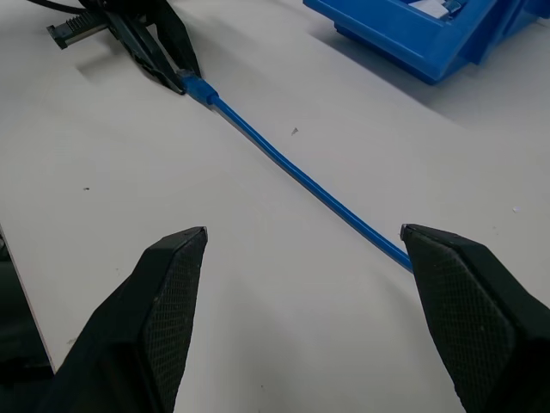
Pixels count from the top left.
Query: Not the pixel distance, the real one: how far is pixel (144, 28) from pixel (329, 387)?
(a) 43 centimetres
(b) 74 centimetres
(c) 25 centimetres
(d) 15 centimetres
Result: c
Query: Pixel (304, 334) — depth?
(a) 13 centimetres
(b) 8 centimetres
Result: a
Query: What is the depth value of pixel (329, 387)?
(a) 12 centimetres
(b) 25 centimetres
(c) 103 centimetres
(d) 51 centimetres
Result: a
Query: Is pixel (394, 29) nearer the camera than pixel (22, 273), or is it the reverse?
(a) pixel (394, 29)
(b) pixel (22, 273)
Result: b
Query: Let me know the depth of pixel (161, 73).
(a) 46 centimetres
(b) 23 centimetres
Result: b
